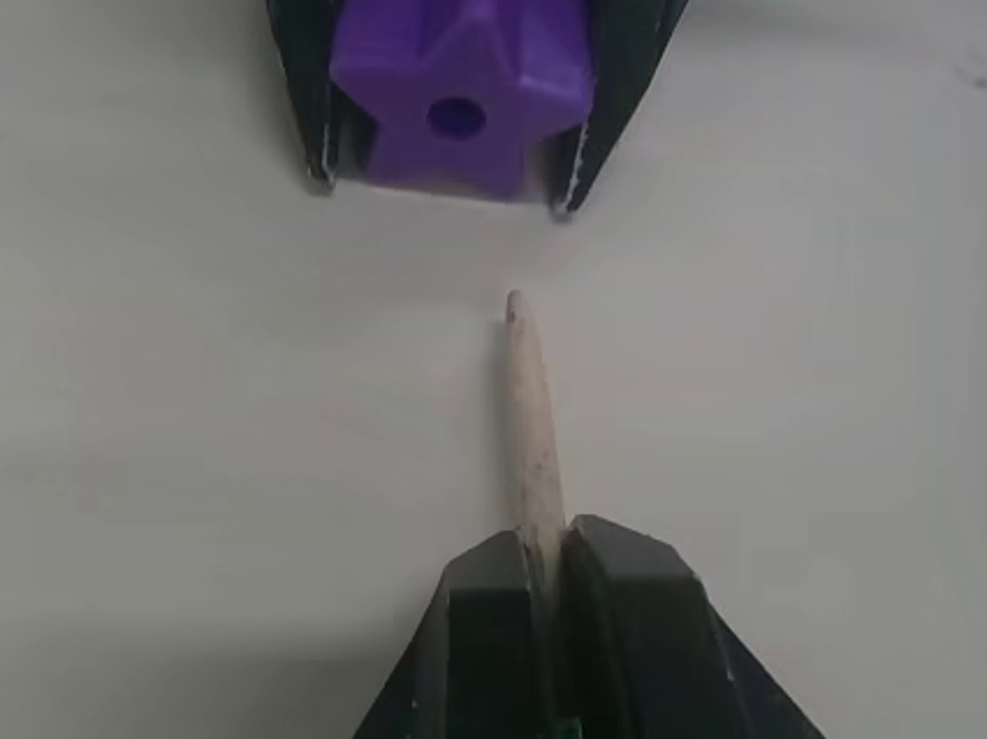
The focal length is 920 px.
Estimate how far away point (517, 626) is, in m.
0.073
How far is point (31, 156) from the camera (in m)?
0.115
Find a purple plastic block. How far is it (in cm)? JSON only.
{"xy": [459, 35], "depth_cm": 9.7}
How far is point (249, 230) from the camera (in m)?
0.114
